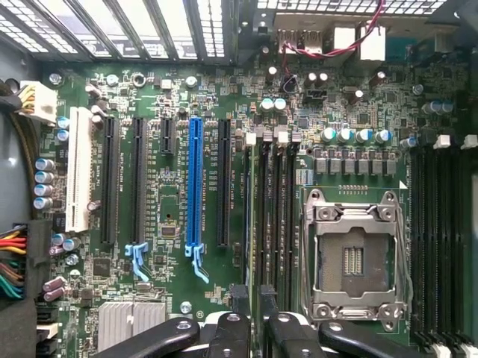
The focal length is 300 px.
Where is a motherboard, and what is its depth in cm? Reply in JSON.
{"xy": [203, 180], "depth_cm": 21.6}
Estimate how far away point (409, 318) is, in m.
0.215
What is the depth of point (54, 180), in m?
0.213
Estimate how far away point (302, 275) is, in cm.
21.3
